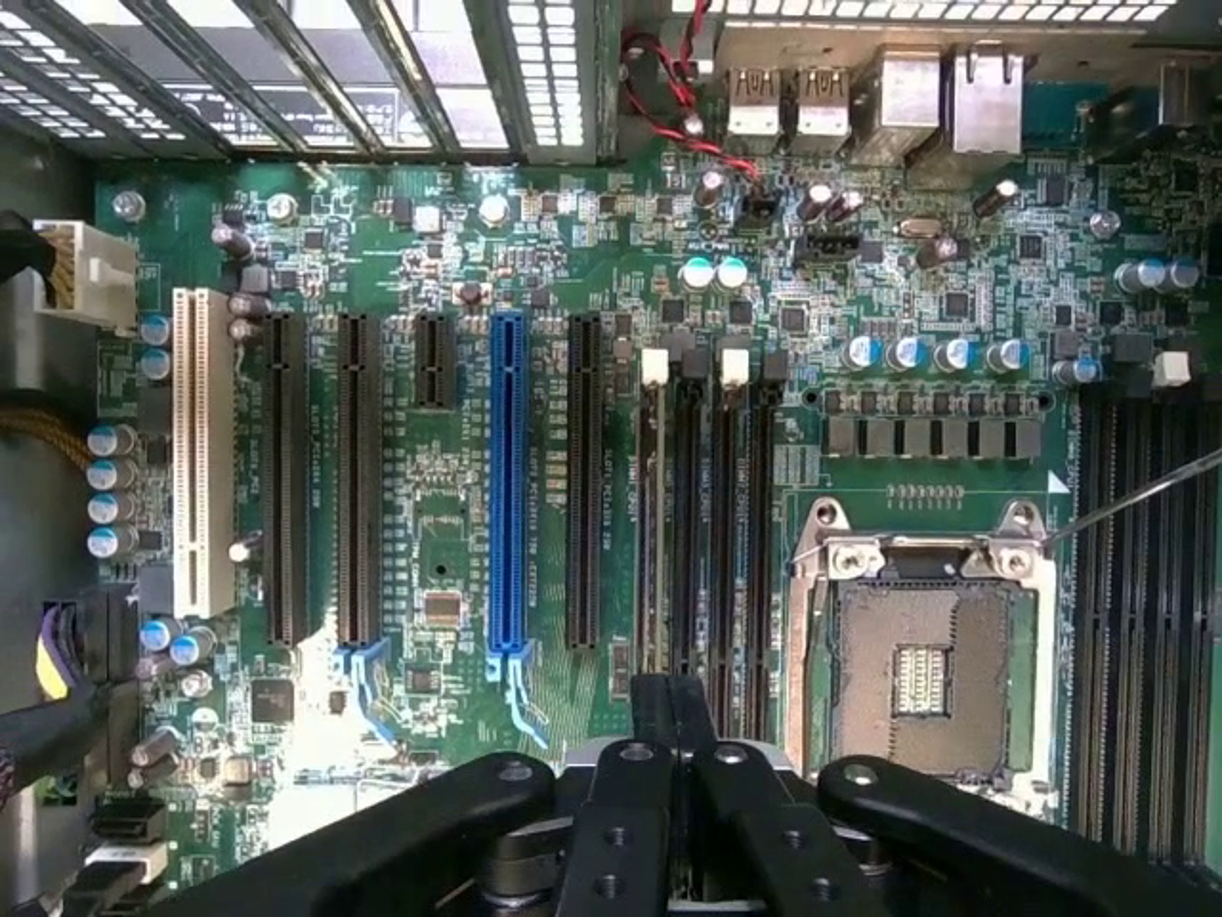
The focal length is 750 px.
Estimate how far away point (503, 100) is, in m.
0.17
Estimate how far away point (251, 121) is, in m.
0.18
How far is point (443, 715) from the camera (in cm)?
21.2
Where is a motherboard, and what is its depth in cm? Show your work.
Position in the image: (506, 440)
Edges: (115, 521), (1077, 452)
Size in the image = √((1077 − 115)² + (521 − 452)²) = 964 px
Real size ≈ 27.0 cm
Depth = focal length × real size ÷ size in the image = 750 × 27.0 ÷ 964 = 21.0 cm
